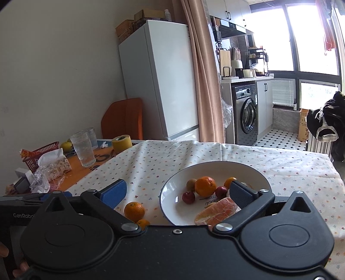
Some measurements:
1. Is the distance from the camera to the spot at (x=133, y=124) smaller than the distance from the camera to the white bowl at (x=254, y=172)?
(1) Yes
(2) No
2
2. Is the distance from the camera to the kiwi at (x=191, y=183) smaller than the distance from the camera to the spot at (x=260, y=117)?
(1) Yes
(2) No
1
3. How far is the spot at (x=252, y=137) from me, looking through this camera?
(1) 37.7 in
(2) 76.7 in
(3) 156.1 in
2
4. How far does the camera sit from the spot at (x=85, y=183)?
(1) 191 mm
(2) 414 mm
2
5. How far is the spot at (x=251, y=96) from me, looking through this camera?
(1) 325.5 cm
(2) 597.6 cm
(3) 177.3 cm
3
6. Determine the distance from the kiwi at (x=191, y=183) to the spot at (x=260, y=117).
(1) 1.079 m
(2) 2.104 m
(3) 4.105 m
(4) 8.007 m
2
